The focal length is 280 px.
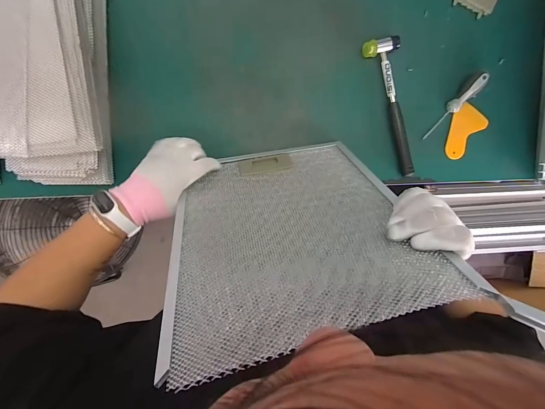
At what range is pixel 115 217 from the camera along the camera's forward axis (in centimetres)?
35.7

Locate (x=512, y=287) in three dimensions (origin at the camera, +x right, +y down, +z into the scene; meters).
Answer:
(0.869, 0.300, 1.011)

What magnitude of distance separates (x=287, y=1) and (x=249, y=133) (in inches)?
9.14

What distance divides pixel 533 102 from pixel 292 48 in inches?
18.38

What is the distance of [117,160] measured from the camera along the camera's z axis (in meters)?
0.472

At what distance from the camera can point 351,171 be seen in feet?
1.376

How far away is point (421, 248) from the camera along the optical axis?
27.5cm

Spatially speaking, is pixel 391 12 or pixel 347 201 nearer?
pixel 347 201

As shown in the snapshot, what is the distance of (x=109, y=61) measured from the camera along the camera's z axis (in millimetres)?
447

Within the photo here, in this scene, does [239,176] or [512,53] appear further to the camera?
[512,53]

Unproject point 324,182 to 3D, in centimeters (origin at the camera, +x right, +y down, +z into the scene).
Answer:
(7.6, -3.2, 40.7)

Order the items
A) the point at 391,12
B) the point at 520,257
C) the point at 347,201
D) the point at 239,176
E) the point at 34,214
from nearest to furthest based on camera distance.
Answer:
1. the point at 347,201
2. the point at 239,176
3. the point at 391,12
4. the point at 34,214
5. the point at 520,257

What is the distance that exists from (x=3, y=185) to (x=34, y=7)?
10.97 inches

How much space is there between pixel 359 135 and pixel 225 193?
28.0cm

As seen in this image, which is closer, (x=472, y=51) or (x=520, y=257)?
(x=472, y=51)

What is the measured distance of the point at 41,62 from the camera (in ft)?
1.223

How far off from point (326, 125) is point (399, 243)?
310mm

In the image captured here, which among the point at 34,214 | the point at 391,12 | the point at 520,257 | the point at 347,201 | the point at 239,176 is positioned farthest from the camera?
the point at 520,257

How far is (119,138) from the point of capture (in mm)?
467

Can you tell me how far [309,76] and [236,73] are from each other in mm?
136

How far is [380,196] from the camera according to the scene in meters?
0.360

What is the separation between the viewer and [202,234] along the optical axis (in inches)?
13.70

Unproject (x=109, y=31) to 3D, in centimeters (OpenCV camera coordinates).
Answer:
(-26.0, -27.7, 44.7)
